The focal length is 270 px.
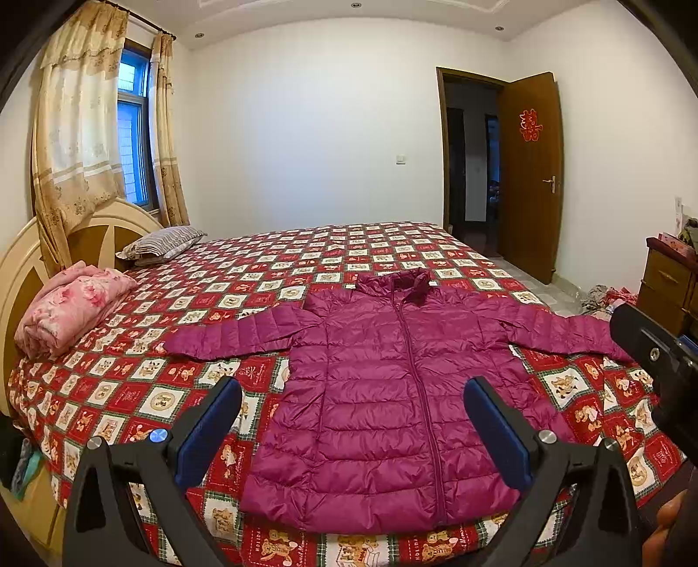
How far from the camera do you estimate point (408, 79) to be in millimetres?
1975

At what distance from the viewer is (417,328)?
0.562 metres

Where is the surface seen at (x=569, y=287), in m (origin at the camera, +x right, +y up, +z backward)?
(1.989, 0.123, -1.897)

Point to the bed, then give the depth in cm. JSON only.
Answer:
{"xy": [306, 252], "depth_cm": 120.6}

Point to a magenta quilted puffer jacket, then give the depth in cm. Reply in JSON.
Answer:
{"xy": [393, 392], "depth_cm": 41.0}

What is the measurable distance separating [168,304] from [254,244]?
753 mm

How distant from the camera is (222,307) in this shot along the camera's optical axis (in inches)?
30.04

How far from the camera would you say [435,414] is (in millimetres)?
362

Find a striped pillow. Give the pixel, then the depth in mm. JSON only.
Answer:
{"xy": [161, 243], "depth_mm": 1339}

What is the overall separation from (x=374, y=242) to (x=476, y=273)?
0.568m

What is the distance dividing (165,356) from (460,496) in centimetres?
65.3

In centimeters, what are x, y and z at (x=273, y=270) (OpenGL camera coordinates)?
(-30.7, 11.7, -102.2)

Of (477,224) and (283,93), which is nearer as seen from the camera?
(283,93)

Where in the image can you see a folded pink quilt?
[69, 310]

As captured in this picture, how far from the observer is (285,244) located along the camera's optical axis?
138.5 centimetres

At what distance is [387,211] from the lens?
101.76 inches

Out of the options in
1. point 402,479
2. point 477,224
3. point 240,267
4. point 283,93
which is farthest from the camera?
point 477,224

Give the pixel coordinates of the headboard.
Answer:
(25, 271)

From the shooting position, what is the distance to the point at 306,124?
212.9 cm

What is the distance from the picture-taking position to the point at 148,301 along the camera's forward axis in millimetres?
849

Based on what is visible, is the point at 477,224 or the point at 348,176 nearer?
the point at 348,176

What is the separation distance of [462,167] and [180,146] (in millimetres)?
4009
